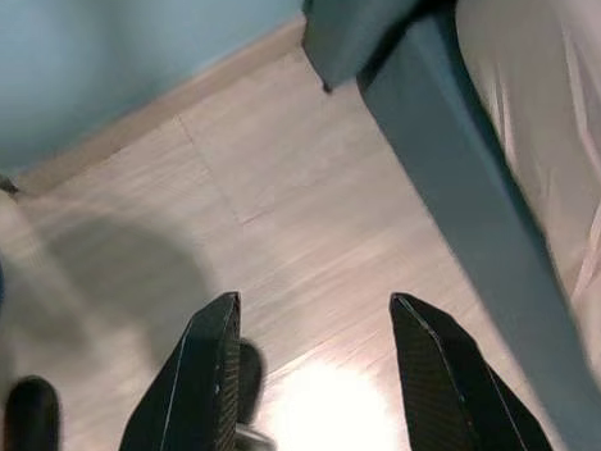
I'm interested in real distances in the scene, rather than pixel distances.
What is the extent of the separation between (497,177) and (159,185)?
407 millimetres

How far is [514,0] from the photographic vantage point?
40.3 centimetres

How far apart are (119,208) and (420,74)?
0.398m

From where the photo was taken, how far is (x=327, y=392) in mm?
666

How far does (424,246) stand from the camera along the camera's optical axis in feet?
2.326

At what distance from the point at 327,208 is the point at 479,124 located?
24.9 centimetres

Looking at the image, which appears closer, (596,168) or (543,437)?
(543,437)

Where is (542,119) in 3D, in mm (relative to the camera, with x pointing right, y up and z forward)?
(188, 82, 422)

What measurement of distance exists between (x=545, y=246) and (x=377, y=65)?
284 millimetres

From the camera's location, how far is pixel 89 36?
42.8cm

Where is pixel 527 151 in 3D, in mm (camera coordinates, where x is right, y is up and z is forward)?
(188, 61, 450)

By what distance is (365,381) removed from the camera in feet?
2.214

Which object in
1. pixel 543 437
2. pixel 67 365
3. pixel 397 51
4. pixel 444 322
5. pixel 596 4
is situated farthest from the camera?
pixel 67 365

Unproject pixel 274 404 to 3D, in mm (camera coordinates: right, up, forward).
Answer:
(-34, -229, 659)

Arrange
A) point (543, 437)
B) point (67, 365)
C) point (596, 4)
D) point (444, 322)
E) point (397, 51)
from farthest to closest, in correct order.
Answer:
point (67, 365) > point (397, 51) > point (596, 4) > point (444, 322) > point (543, 437)

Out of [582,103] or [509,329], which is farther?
[509,329]

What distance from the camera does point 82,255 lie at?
0.654 m

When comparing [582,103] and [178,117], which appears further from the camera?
[178,117]

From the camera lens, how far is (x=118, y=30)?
0.444 meters

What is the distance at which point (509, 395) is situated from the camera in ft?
0.259

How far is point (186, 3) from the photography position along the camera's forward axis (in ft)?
1.535

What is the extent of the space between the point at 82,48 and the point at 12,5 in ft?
0.301

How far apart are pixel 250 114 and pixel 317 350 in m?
0.323
